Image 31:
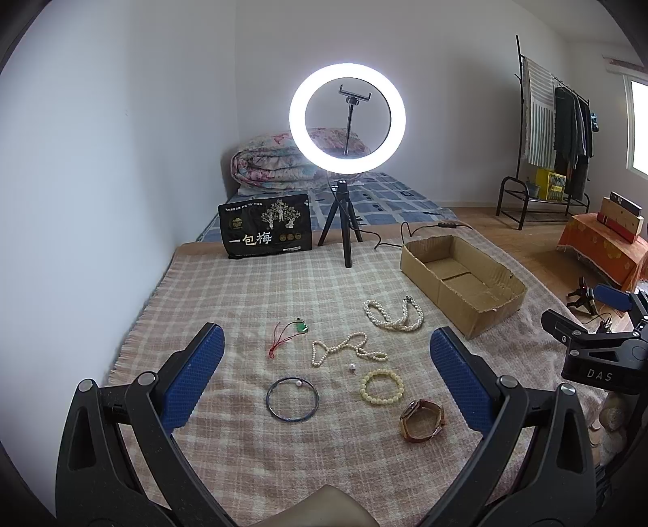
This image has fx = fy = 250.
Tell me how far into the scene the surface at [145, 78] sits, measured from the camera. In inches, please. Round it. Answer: about 15 inches
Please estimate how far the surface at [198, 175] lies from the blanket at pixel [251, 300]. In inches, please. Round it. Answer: about 25 inches
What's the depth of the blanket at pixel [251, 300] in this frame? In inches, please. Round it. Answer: about 19 inches
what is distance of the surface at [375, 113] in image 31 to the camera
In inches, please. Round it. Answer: about 61 inches
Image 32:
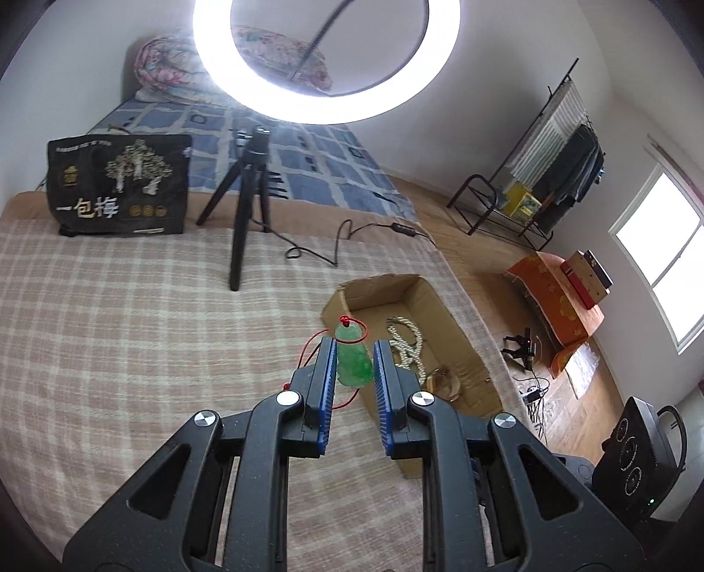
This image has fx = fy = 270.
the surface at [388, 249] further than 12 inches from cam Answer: yes
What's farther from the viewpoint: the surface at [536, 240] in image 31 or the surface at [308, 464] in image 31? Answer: the surface at [536, 240] in image 31
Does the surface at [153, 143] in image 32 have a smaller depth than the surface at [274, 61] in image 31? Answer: yes
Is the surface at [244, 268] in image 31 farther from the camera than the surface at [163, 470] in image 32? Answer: yes
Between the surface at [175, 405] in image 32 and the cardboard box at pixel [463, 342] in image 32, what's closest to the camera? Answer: the surface at [175, 405] in image 32
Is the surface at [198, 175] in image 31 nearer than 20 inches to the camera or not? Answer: no
